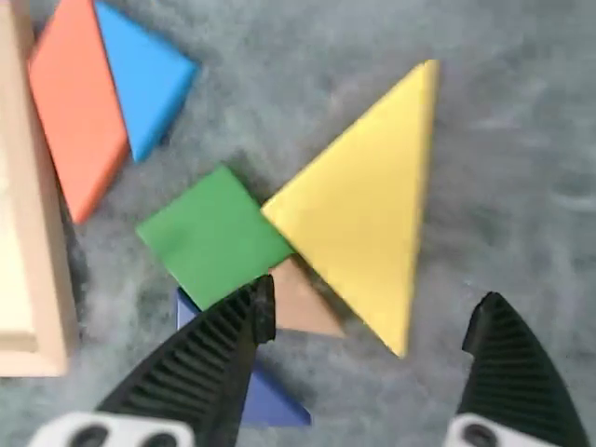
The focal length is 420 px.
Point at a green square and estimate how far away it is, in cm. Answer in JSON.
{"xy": [212, 234], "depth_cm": 13.2}
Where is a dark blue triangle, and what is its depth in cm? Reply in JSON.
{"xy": [264, 401], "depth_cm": 14.7}
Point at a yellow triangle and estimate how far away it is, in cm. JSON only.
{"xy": [367, 214], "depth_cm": 13.0}
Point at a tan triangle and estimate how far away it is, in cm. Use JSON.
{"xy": [304, 304], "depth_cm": 13.8}
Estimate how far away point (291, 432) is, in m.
0.157
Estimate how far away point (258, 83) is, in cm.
13.1
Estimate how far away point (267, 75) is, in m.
0.130
